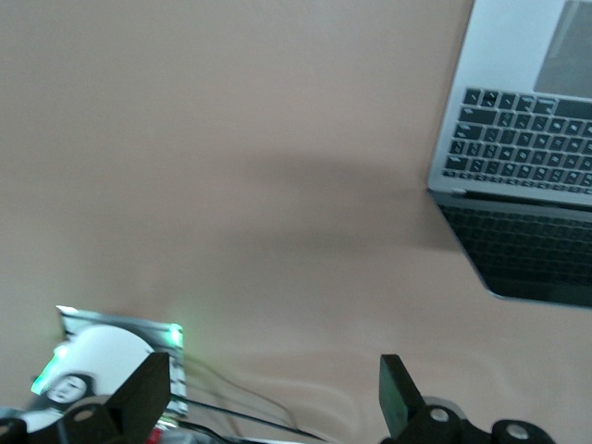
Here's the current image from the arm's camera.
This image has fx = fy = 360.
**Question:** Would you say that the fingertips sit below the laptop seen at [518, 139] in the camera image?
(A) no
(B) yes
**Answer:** B

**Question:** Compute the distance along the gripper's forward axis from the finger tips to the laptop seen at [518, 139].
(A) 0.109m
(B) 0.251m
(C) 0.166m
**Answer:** B

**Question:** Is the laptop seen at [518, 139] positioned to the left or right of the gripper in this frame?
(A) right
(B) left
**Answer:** A

